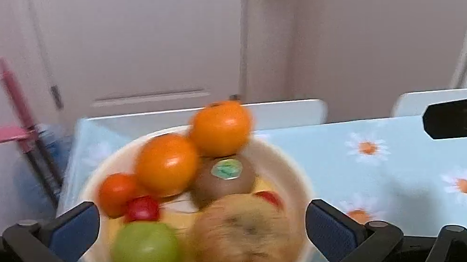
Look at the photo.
(1) Which of the small orange at pixel (221, 128) or the green apple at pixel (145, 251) could be slid left, as the camera sees it, without getting any closer to the other?
A. the small orange
B. the green apple
Solution: B. the green apple
(2) Were this image turned on its side counterclockwise, would the small orange at pixel (221, 128) be shown above or below the red fruit at pixel (142, 208)?
A. above
B. below
Solution: A. above
(3) Suppose the robot wants the green apple to leave its view as fast as possible. Should it rotate the camera left or right?
A. right
B. left
Solution: A. right
(4) Which of the red fruit at pixel (142, 208) or the green apple sits with a smaller gap to the image's upper border?
A. the green apple
B. the red fruit
Solution: B. the red fruit
